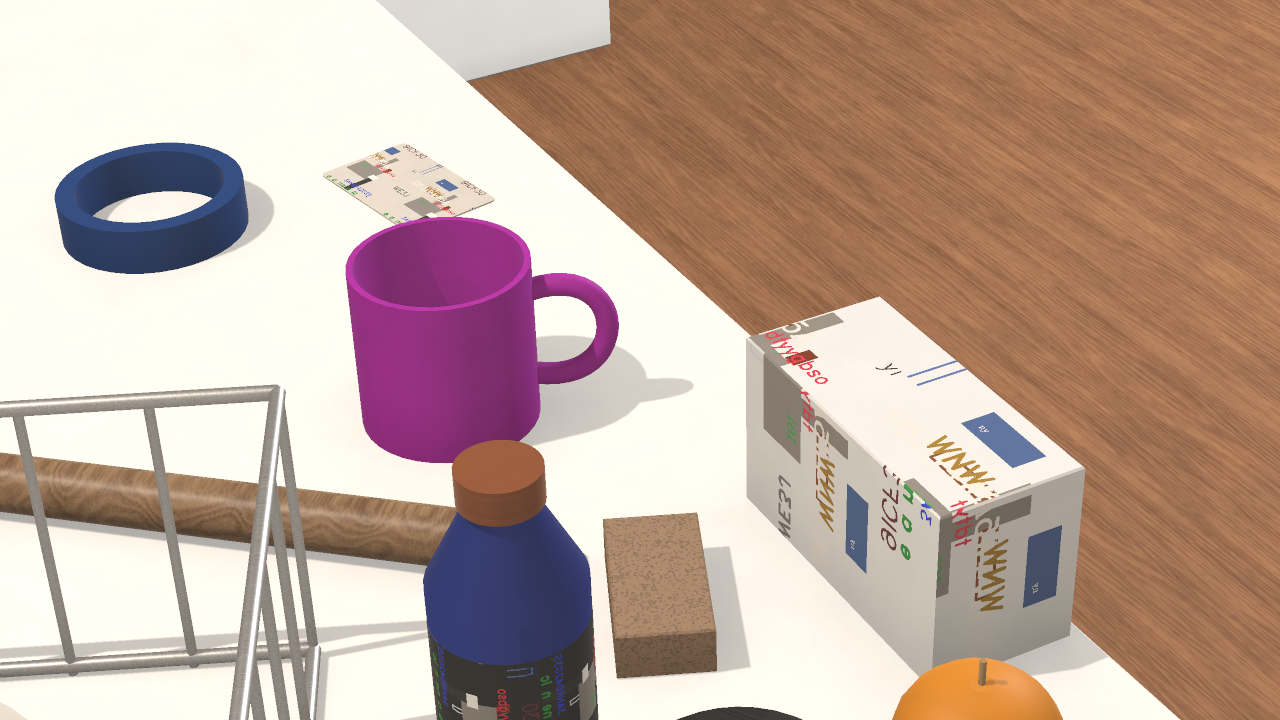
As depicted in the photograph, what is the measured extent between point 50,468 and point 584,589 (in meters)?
0.307

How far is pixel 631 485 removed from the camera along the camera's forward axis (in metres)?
0.973

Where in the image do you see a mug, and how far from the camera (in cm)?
[461, 350], 96.1 cm

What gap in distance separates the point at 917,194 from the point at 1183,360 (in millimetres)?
424

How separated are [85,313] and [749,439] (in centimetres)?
35.8

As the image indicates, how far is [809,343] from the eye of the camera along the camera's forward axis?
91.3cm

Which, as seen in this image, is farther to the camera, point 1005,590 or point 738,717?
point 1005,590

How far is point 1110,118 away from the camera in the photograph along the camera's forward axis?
2.725 meters

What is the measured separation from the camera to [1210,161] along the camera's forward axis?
262.8 centimetres

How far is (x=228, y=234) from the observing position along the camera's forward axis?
3.778 ft

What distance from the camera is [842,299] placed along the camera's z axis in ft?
7.863

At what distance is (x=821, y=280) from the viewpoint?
2.431 meters

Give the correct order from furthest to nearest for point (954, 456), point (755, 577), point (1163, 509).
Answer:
point (1163, 509)
point (755, 577)
point (954, 456)

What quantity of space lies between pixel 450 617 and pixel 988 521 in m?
0.208

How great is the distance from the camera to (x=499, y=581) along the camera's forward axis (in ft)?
2.404

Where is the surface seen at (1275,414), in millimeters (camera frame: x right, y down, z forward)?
(613, 53, 2195)

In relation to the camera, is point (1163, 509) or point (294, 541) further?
point (1163, 509)

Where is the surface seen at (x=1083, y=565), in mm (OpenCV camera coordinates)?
(391, 181, 2009)
